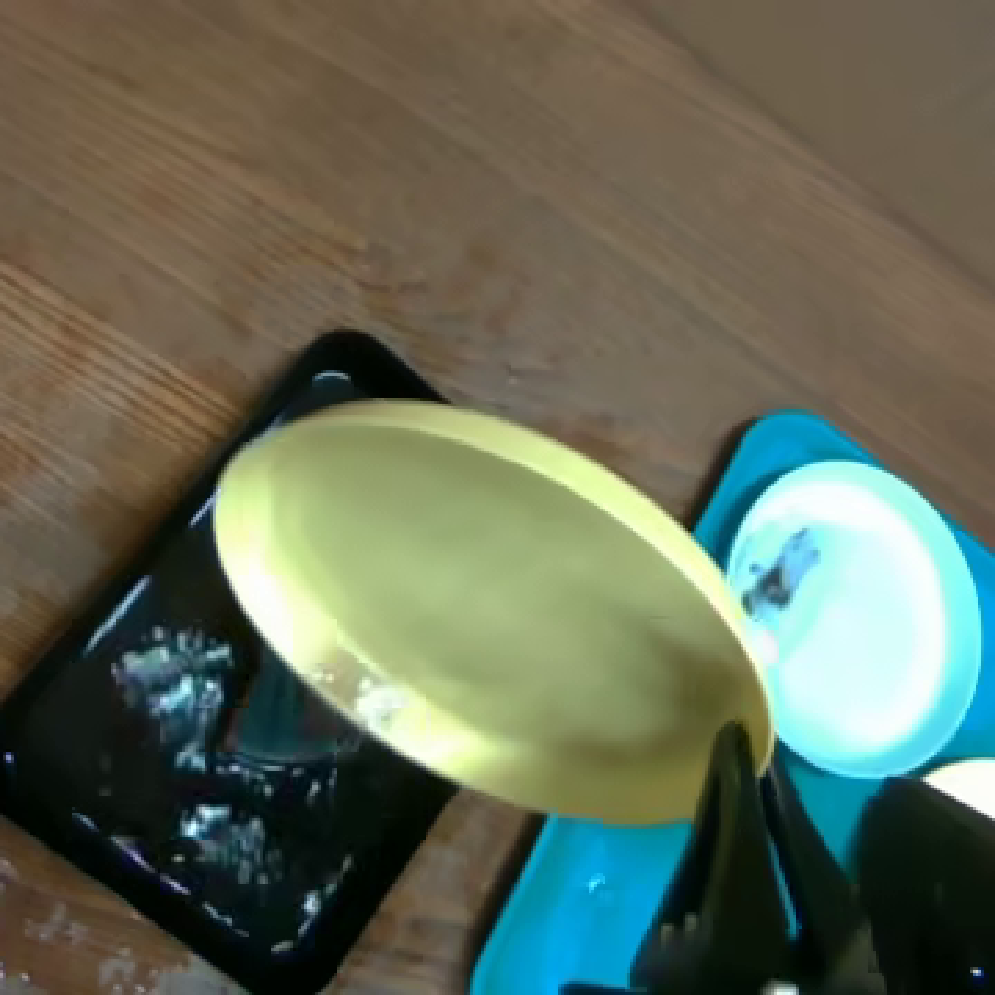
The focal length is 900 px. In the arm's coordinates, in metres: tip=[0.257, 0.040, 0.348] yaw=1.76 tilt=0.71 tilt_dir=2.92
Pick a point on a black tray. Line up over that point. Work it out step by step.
Black tray: pixel (139, 747)
Going straight down, the gripper lands at: (181, 703)
Error right in the image ≈ -0.018 m
Error up in the image ≈ -0.021 m
Image right, in the arm's axes = (cos(yaw), sin(yaw)) = (cos(1.76), sin(1.76)) = (-0.188, 0.982)
Image up, in the arm's axes = (-sin(yaw), cos(yaw)) = (-0.982, -0.188)
Move = error right * image right + error up * image up = -0.018 * (-0.188, 0.982) + (-0.021) * (-0.982, -0.188) = (0.024, -0.014) m
New position = tip + move = (0.257, 0.040) + (0.024, -0.014) = (0.281, 0.026) m
Distance to move = sqrt(0.024^2 + (-0.014)^2) = 0.028 m
Lined up before moving (within 0.02 m)? 0.028 >= 0.02, so no
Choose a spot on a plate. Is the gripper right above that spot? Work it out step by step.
Plate: pixel (482, 609)
Going straight down, the gripper lands at: (181, 703)
Error right in the image ≈ 0.079 m
Error up in the image ≈ 0.035 m
Image right, in the arm's axes = (cos(yaw), sin(yaw)) = (cos(1.76), sin(1.76)) = (-0.188, 0.982)
Image up, in the arm's axes = (-sin(yaw), cos(yaw)) = (-0.982, -0.188)
Move = error right * image right + error up * image up = 0.079 * (-0.188, 0.982) + 0.035 * (-0.982, -0.188) = (-0.049, 0.071) m
New position = tip + move = (0.257, 0.040) + (-0.049, 0.071) = (0.208, 0.111) m
Distance to move = sqrt((-0.049)^2 + 0.071^2) = 0.086 m
Lined up (within 0.02 m)? 0.086 >= 0.02, so no
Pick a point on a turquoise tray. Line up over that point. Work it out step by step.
Turquoise tray: pixel (592, 885)
Going straight down, the gripper lands at: (181, 703)
Error right in the image ≈ 0.217 m
Error up in the image ≈ -0.095 m
Image right, in the arm's axes = (cos(yaw), sin(yaw)) = (cos(1.76), sin(1.76)) = (-0.188, 0.982)
Image up, in the arm's axes = (-sin(yaw), cos(yaw)) = (-0.982, -0.188)
Move = error right * image right + error up * image up = 0.217 * (-0.188, 0.982) + (-0.095) * (-0.982, -0.188) = (0.052, 0.231) m
New position = tip + move = (0.257, 0.040) + (0.052, 0.231) = (0.309, 0.271) m
Distance to move = sqrt(0.052^2 + 0.231^2) = 0.237 m
Lined up before moving (within 0.02 m)? 0.237 >= 0.02, so no
